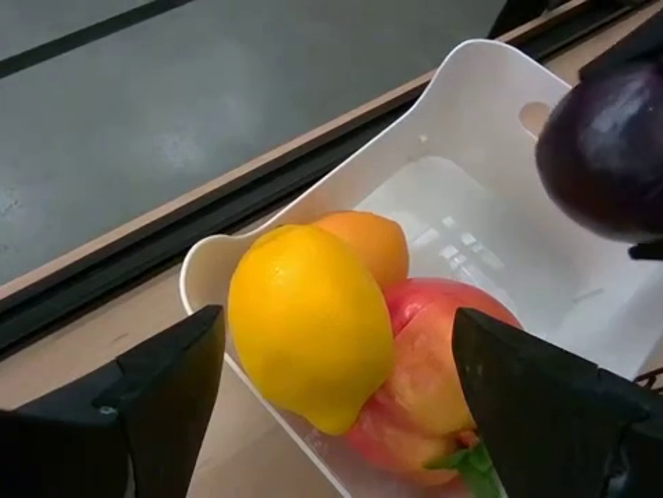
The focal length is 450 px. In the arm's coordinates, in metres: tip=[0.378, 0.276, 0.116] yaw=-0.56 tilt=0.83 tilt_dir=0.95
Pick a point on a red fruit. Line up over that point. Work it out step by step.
Red fruit: pixel (415, 426)
Spot straight below the gripper: (318, 356)
Error right in the image ≈ 0.035 m
Error up in the image ≈ -0.016 m
Image right, in the arm's axes = (cos(yaw), sin(yaw)) = (cos(-0.56), sin(-0.56)) = (0.847, -0.531)
Image up, in the arm's axes = (-sin(yaw), cos(yaw)) = (0.531, 0.847)
Move = error right × image right + error up × image up = 0.035 × (0.847, -0.531) + (-0.016) × (0.531, 0.847) = (0.021, -0.032) m
New position = tip + move = (0.378, 0.276) + (0.021, -0.032) = (0.399, 0.244) m
Length of the move = √(0.021² + (-0.032)²) = 0.038 m
Lined up before moving (within 0.02 m)? 0.038 ≥ 0.02, so no
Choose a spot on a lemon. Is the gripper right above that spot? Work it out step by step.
Lemon: pixel (310, 329)
Spot straight below the gripper: (318, 356)
Error right in the image ≈ -0.003 m
Error up in the image ≈ 0.007 m
Image right, in the arm's axes = (cos(yaw), sin(yaw)) = (cos(-0.56), sin(-0.56)) = (0.847, -0.531)
Image up, in the arm's axes = (-sin(yaw), cos(yaw)) = (0.531, 0.847)
Move = error right × image right + error up × image up = -0.003 × (0.847, -0.531) + 0.007 × (0.531, 0.847) = (0.001, 0.008) m
New position = tip + move = (0.378, 0.276) + (0.001, 0.008) = (0.379, 0.284) m
Length of the move = √(0.001² + 0.008²) = 0.008 m
Lined up (within 0.02 m)? 0.008 < 0.02, so yes
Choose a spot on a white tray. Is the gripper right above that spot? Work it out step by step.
White tray: pixel (442, 173)
Spot straight below the gripper: (318, 356)
Error right in the image ≈ 0.092 m
Error up in the image ≈ 0.139 m
Image right, in the arm's axes = (cos(yaw), sin(yaw)) = (cos(-0.56), sin(-0.56)) = (0.847, -0.531)
Image up, in the arm's axes = (-sin(yaw), cos(yaw)) = (0.531, 0.847)
Move = error right × image right + error up × image up = 0.092 × (0.847, -0.531) + 0.139 × (0.531, 0.847) = (0.152, 0.069) m
New position = tip + move = (0.378, 0.276) + (0.152, 0.069) = (0.530, 0.345) m
Length of the move = √(0.152² + 0.069²) = 0.167 m
Lined up (within 0.02 m)? 0.167 ≥ 0.02, so no
